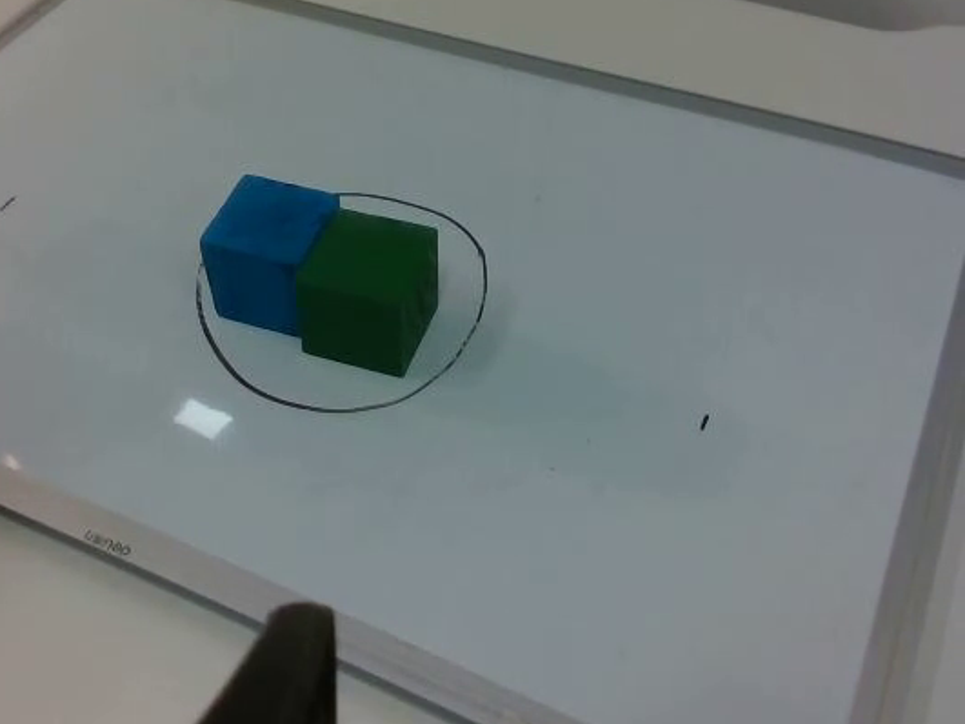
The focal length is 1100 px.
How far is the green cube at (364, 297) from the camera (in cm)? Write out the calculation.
Actual size: about 6.6 cm
Endpoints: (350, 363), (383, 218)
Size in pixels = sqrt((383 - 350)^2 + (363 - 218)^2) = 149 px
Depth = focal length * actual size / size in pixels = 1100 * 6.6 / 149 = 48.7 cm
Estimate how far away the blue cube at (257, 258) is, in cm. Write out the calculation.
Actual size: about 6.7 cm
Endpoints: (238, 320), (282, 182)
Size in pixels = sqrt((282 - 238)^2 + (320 - 182)^2) = 145 px
Depth = focal length * actual size / size in pixels = 1100 * 6.7 / 145 = 50.8 cm
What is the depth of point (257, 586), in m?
0.43
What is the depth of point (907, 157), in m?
0.58
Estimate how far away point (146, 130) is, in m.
0.63
